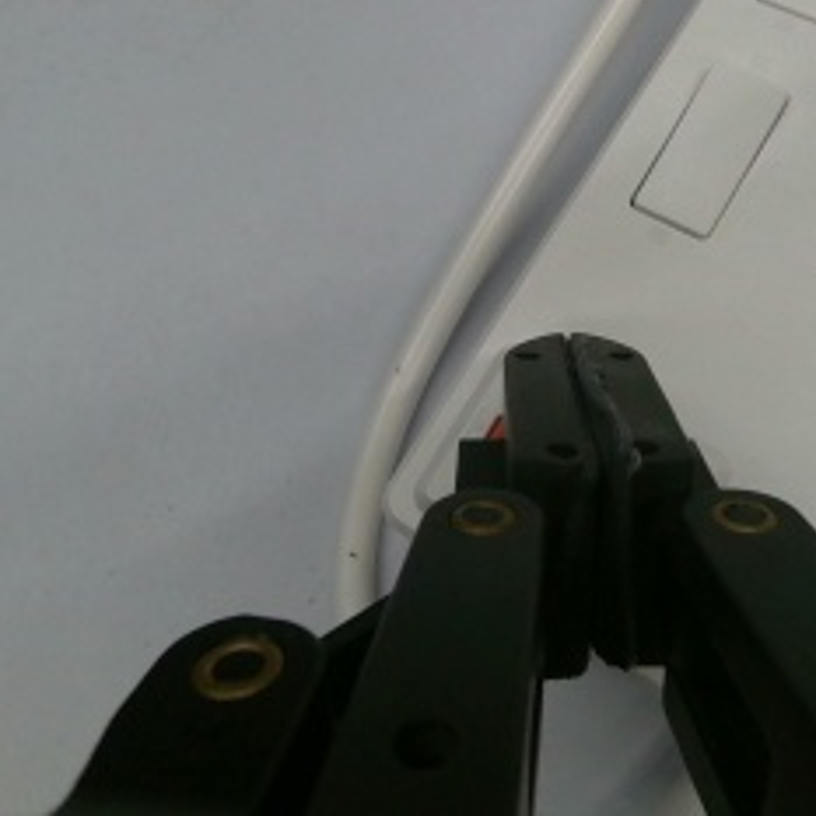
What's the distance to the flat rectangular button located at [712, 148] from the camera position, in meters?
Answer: It's roughly 0.123 m from the lens.
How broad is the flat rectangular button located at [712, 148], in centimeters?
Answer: About 1.3 cm across.
